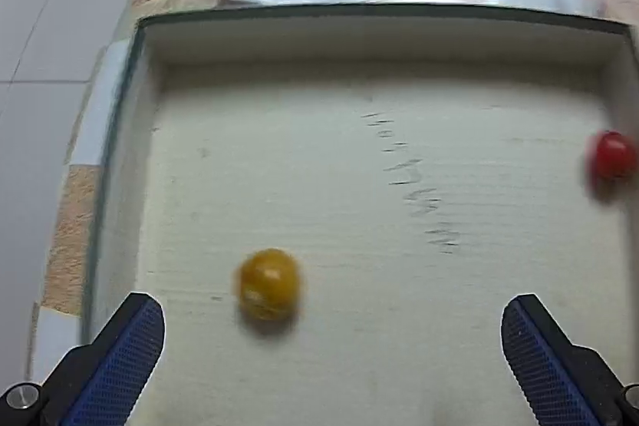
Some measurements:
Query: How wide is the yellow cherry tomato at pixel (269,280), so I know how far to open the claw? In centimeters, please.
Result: 2.1 cm
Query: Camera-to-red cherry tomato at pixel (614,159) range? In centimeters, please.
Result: 16.4 cm
